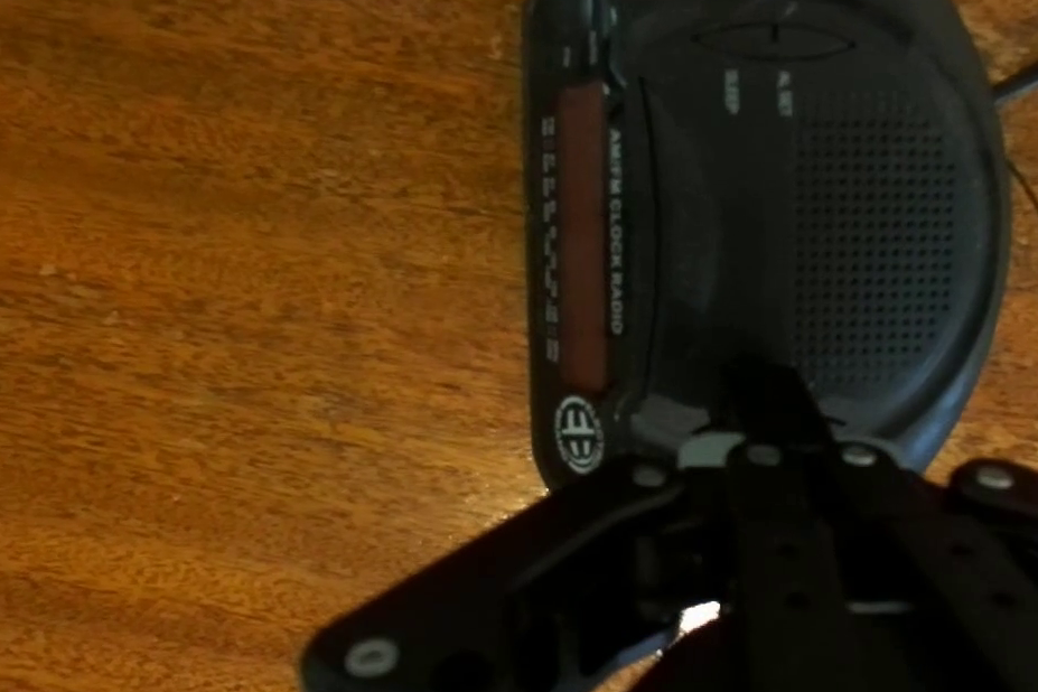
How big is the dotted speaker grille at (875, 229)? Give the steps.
Actual span ≈ 6.2 cm
Opposite edges: (873, 388), (878, 92)
Span in the image = √((878 - 873)² + (388 - 92)²) = 296 px
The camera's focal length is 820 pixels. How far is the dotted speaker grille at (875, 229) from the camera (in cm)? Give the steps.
Distance = focal length · actual span / span in the image = 820 · 6.2 / 296 = 17.2 cm
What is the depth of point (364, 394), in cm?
22.6
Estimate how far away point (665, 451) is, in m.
0.185
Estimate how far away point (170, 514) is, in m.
0.231
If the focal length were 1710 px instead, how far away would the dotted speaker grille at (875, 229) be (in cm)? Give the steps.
Distance = focal length · actual span / span in the image = 1710 · 6.2 / 296 = 35.8 cm
